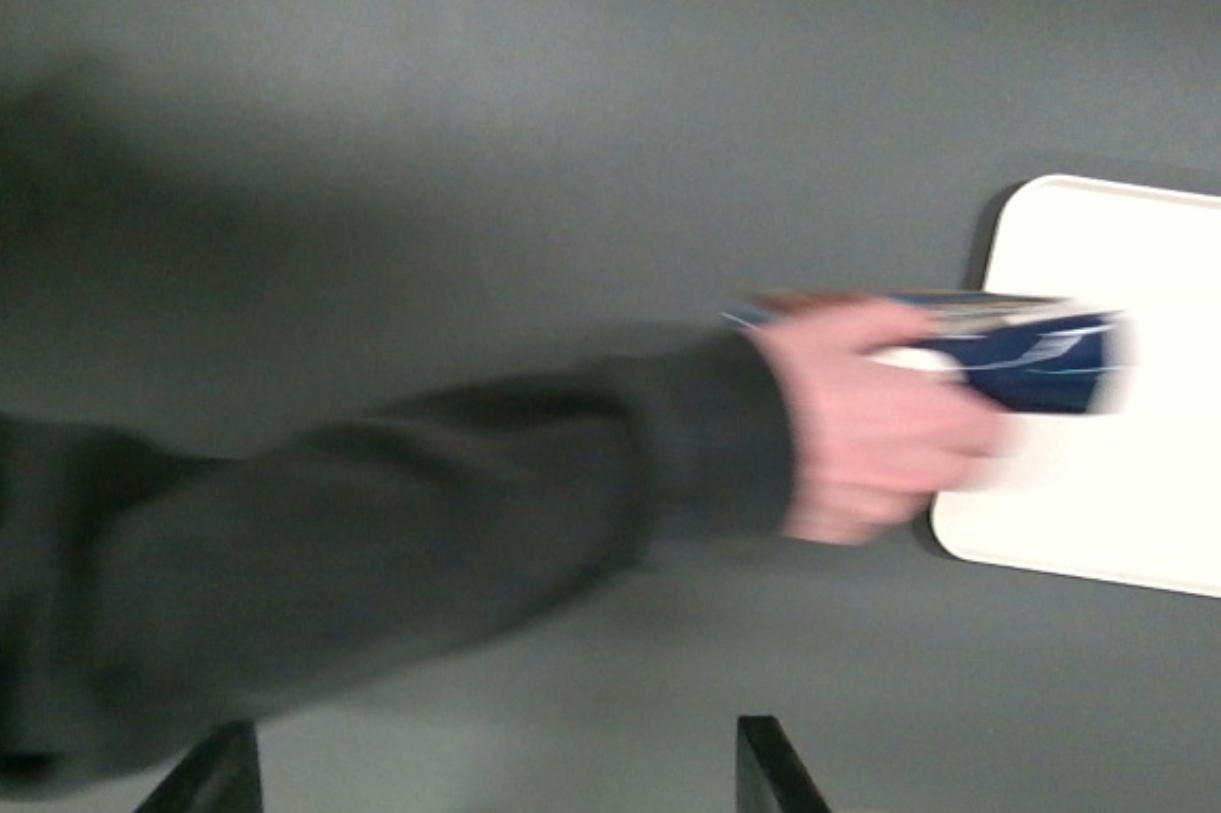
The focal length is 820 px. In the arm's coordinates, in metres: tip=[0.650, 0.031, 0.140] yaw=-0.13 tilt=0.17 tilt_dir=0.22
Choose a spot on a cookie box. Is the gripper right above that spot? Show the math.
Cookie box: at (1021, 351)
Spot straight below the gripper: (461, 594)
Error right in the image ≈ 0.241 m
Error up in the image ≈ 0.074 m
Image right, in the arm's axes = (cos(yaw), sin(yaw)) = (cos(-0.13), sin(-0.13)) = (0.992, -0.130)
Image up, in the arm's axes = (-sin(yaw), cos(yaw)) = (0.130, 0.992)
Move = error right × image right + error up × image up = 0.241 × (0.992, -0.130) + 0.074 × (0.130, 0.992) = (0.249, 0.042) m
Target = tip + move = (0.650, 0.031) + (0.249, 0.042) = (0.899, 0.073) m
Distance to move = √(0.249² + 0.042²) = 0.253 m
Lined up (within 0.02 m)? 0.253 ≥ 0.02, so no
